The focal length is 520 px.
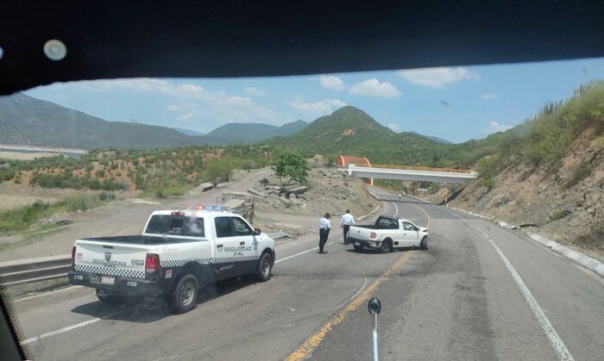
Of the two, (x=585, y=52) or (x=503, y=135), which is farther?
(x=503, y=135)

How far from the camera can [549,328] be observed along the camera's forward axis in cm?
861

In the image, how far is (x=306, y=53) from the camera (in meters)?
10.4

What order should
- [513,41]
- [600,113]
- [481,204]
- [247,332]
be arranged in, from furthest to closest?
[481,204]
[600,113]
[513,41]
[247,332]

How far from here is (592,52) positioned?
950 cm

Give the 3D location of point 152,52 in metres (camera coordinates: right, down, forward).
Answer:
(-3.01, -2.56, 10.38)

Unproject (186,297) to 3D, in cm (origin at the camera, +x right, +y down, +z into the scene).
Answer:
(-208, 212, 934)

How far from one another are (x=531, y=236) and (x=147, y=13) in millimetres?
27824

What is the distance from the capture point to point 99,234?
1895 centimetres

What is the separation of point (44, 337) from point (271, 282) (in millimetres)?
6008

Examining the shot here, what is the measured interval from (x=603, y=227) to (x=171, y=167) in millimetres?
32283

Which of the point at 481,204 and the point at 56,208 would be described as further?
the point at 481,204

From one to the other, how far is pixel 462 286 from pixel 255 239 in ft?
16.7

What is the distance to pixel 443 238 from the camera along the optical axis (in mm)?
26797

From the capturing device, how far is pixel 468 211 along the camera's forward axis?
2483 inches

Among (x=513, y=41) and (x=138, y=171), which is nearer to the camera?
(x=513, y=41)

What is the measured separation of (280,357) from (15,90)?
736 centimetres

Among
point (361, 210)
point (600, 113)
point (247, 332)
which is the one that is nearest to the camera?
point (247, 332)

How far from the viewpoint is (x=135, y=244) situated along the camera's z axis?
29.4 feet

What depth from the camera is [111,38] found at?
952 cm

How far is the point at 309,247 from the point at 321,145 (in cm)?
5549

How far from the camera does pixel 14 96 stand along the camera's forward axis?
32.1 feet

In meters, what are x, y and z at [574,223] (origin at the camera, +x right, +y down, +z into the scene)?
(14.88, 2.36, 28.25)
